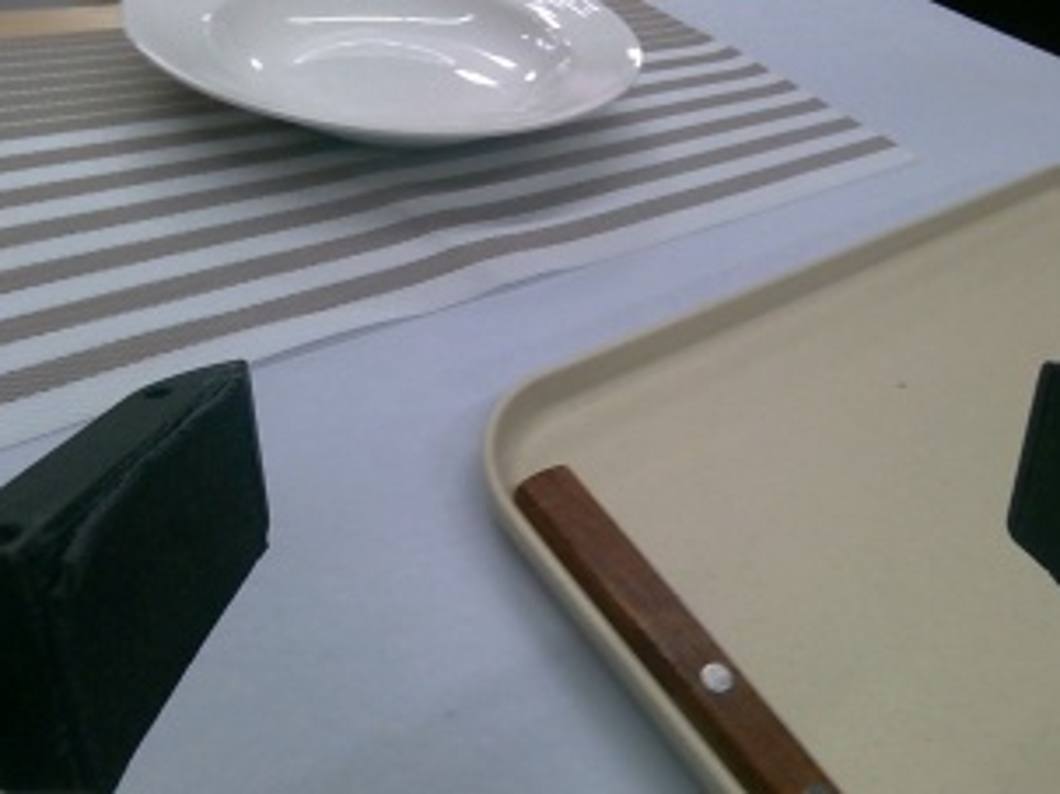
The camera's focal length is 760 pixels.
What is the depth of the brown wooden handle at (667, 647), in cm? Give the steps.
Real span ≈ 1.5 cm
Opposite edges: (644, 667), (698, 622)
Span in pixels = √((698 − 644)² + (667 − 622)²) = 70 px
Distance from the camera = focal length × real span / span in pixels = 760 × 1.5 / 70 = 16.3 cm
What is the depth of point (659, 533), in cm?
19.1
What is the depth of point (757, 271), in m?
0.29
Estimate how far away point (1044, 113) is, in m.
0.47
